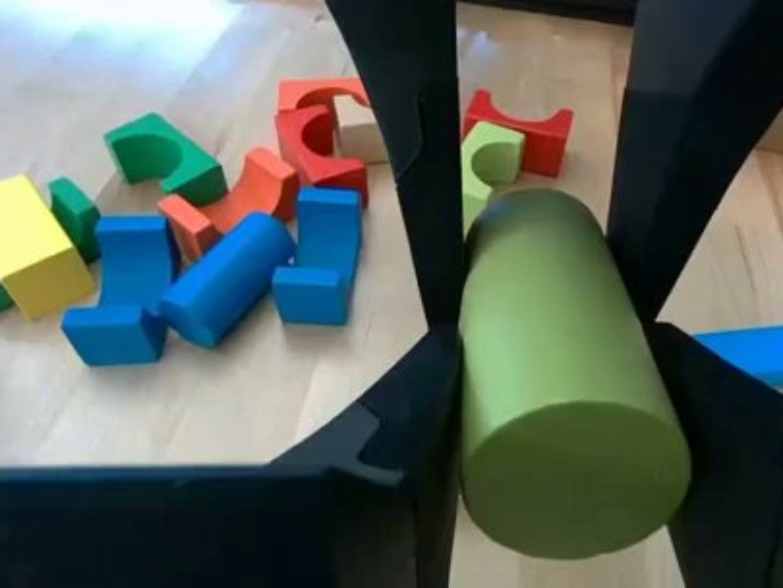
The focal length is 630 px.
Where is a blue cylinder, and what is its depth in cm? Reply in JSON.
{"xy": [221, 269], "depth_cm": 27.0}
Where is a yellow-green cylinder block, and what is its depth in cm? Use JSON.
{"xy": [559, 376], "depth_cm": 7.6}
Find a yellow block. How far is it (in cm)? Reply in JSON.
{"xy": [24, 240], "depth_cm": 26.6}
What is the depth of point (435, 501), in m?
0.07
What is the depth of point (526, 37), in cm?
48.2
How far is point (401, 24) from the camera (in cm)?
8.9
